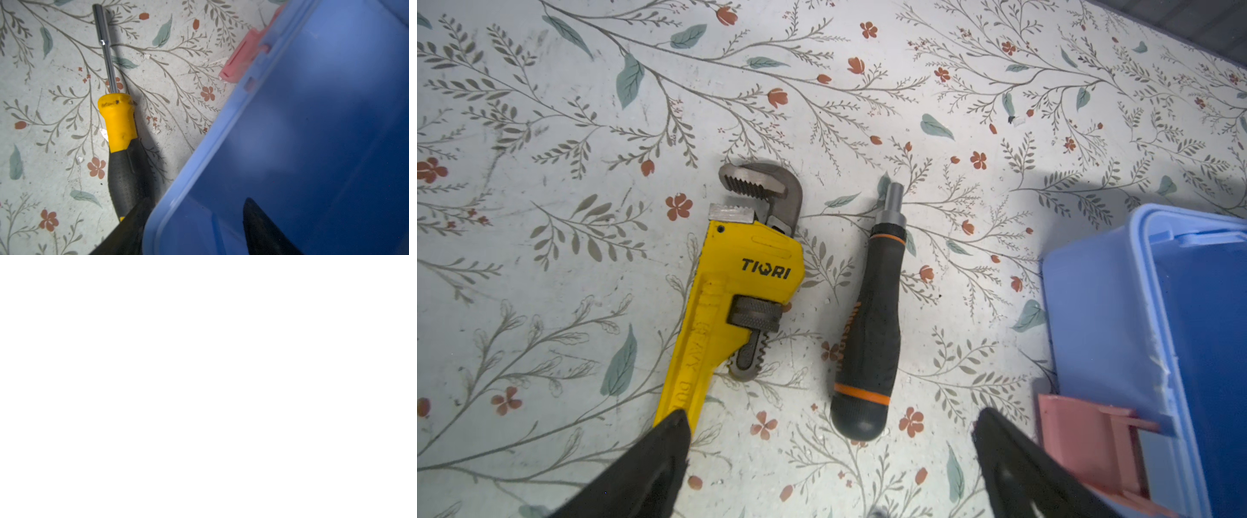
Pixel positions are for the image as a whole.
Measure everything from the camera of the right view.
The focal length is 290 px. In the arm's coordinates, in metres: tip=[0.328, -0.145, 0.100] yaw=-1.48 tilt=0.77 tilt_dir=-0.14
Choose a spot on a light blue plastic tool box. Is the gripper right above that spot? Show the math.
Light blue plastic tool box: pixel (1090, 341)
Going straight down, the gripper lands at: (799, 390)
Gap right in the image ≈ 0.189 m
Gap up in the image ≈ 0.026 m
Image right, in the arm's axes = (cos(yaw), sin(yaw)) = (cos(-1.48), sin(-1.48)) = (0.091, -0.996)
Image up, in the arm's axes = (-sin(yaw), cos(yaw)) = (0.996, 0.091)
Move = gap right * image right + gap up * image up = 0.189 * (0.091, -0.996) + 0.026 * (0.996, 0.091) = (0.043, -0.186) m
Goal = tip + move = (0.328, -0.145) + (0.043, -0.186) = (0.371, -0.331) m
Distance to move = sqrt(0.043^2 + (-0.186)^2) = 0.191 m
Lined up (within 0.02 m)? 0.191 >= 0.02, so no
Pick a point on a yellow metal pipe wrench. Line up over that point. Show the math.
Yellow metal pipe wrench: pixel (732, 287)
Going straight down, the gripper lands at: (799, 390)
Gap right in the image ≈ -0.041 m
Gap up in the image ≈ 0.053 m
Image right, in the arm's axes = (cos(yaw), sin(yaw)) = (cos(-1.48), sin(-1.48)) = (0.091, -0.996)
Image up, in the arm's axes = (-sin(yaw), cos(yaw)) = (0.996, 0.091)
Move = gap right * image right + gap up * image up = -0.041 * (0.091, -0.996) + 0.053 * (0.996, 0.091) = (0.049, 0.046) m
Goal = tip + move = (0.328, -0.145) + (0.049, 0.046) = (0.377, -0.099) m
Distance to move = sqrt(0.049^2 + 0.046^2) = 0.067 m
Already lined up (within 0.02 m)? 0.067 >= 0.02, so no
